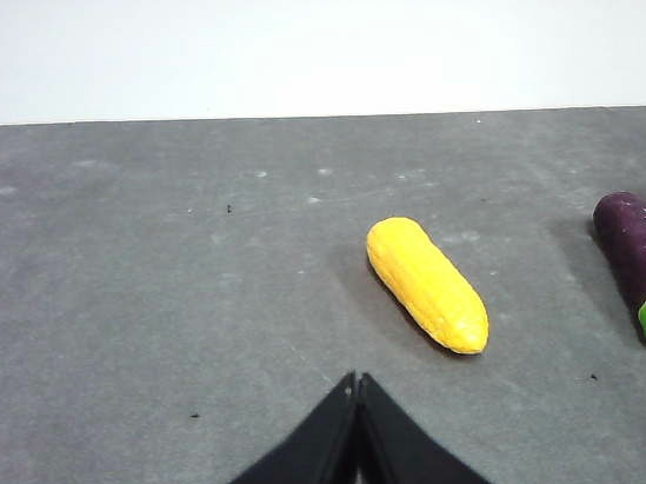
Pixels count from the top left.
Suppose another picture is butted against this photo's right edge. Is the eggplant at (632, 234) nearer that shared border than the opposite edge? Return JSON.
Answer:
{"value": "yes"}
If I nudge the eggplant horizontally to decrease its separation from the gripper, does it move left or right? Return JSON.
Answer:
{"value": "left"}
